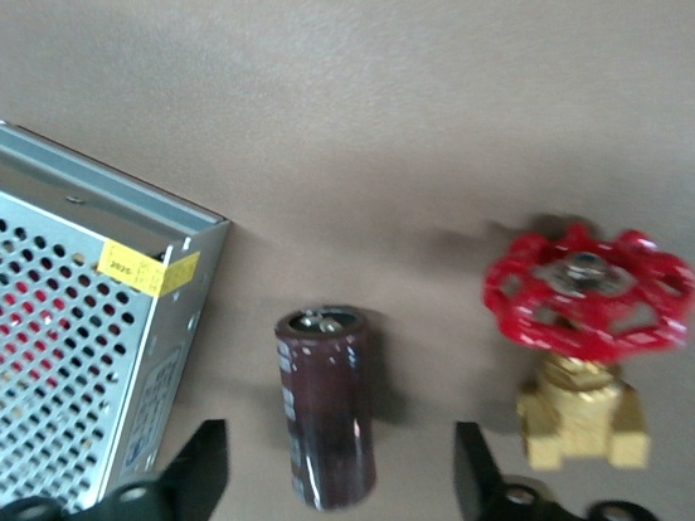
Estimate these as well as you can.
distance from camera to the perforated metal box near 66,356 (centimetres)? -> 14.8
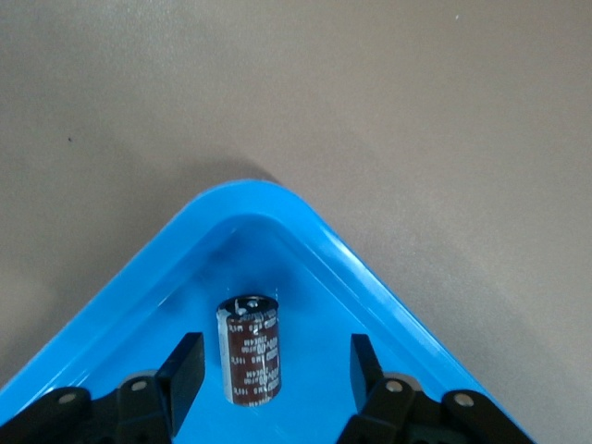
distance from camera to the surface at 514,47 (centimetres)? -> 17.4
